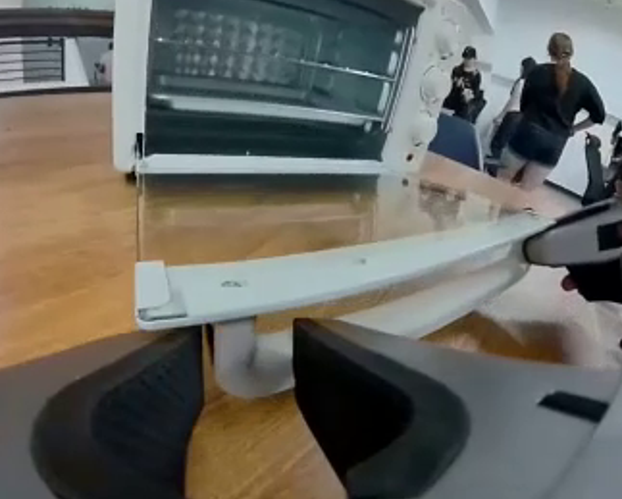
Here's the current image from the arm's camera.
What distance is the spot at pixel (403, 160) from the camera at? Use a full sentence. The scene depth at the spot at pixel (403, 160) is 16.2 inches.
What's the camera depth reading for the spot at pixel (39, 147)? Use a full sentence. In camera coordinates, the spot at pixel (39, 147) has a depth of 10.4 inches.
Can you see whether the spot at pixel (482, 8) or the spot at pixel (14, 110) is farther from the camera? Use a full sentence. Of the two, the spot at pixel (482, 8) and the spot at pixel (14, 110), the farther is the spot at pixel (482, 8).
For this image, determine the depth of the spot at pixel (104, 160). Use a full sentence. Looking through the camera, the spot at pixel (104, 160) is about 11.2 inches away.
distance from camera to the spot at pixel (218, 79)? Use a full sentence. The camera's distance to the spot at pixel (218, 79) comes out to 10.0 inches.
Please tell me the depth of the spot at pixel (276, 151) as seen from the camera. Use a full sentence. From the lens, the spot at pixel (276, 151) is about 13.5 inches away.
